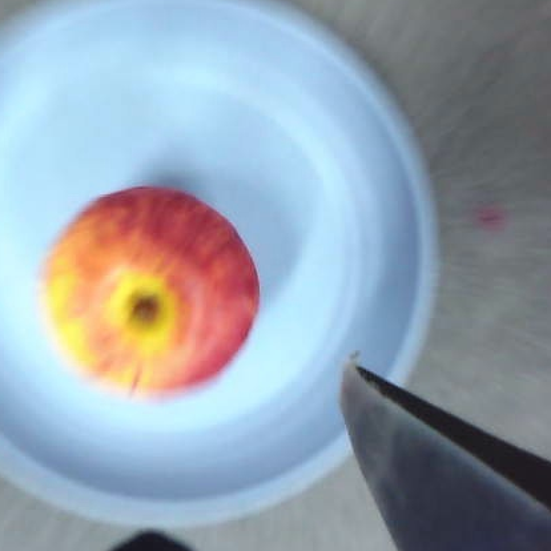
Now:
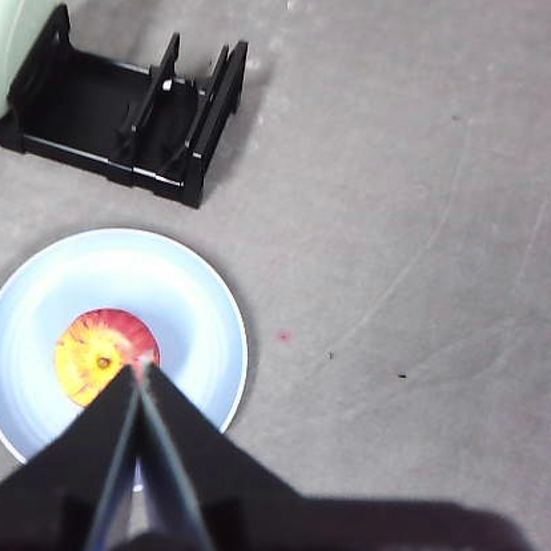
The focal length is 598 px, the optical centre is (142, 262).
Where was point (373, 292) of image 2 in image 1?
out of view
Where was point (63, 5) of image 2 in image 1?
out of view
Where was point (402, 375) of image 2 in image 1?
out of view
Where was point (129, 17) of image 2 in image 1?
out of view
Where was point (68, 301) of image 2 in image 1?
[63, 144]
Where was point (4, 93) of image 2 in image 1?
out of view
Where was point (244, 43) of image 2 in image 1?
out of view
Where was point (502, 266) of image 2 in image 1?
out of view
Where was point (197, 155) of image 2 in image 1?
out of view
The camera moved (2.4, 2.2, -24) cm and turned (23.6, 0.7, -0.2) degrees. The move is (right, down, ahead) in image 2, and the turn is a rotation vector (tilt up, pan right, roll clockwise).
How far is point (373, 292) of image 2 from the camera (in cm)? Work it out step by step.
Same point in image 1: out of view, so can't triangulate
Depth ≈ 47.5 cm
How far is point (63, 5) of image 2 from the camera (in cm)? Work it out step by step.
Same point in image 1: out of view, so can't triangulate
Depth ≈ 51.3 cm
